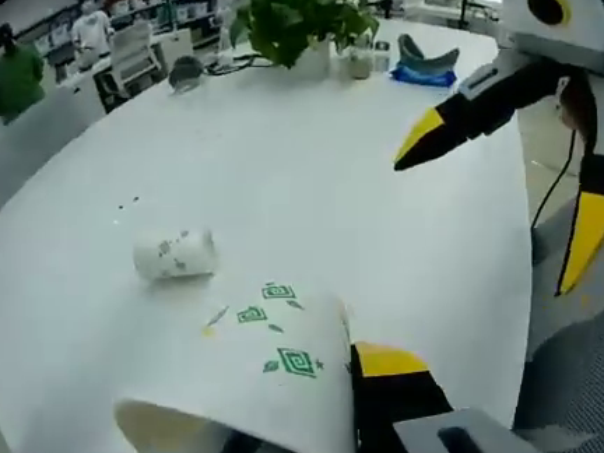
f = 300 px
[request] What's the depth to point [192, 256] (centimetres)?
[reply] 30.8 cm
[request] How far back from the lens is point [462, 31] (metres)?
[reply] 1.264 m
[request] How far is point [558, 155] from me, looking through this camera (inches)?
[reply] 66.9 in
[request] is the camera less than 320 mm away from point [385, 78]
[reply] No
